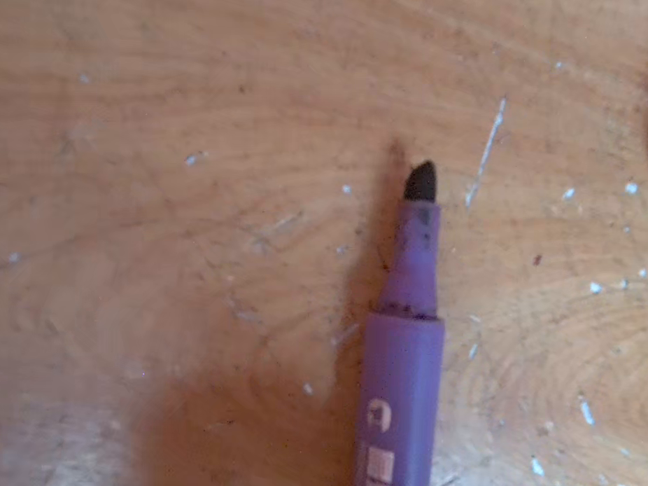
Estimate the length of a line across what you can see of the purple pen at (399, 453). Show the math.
Real size ≈ 1.4 cm
Opposite edges: (356, 449), (431, 456)
Apparent size = √((431 - 356)² + (456 - 449)²) = 75 px
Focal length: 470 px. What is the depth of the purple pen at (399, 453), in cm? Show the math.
Depth = focal length × real size / apparent size = 470 × 1.4 / 75 = 8.8 cm
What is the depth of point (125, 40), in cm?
7.9
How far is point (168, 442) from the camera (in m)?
0.09
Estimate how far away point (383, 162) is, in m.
0.09
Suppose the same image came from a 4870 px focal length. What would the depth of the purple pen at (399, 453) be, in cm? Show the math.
Depth = focal length × real size / apparent size = 4870 × 1.4 / 75 = 90.9 cm
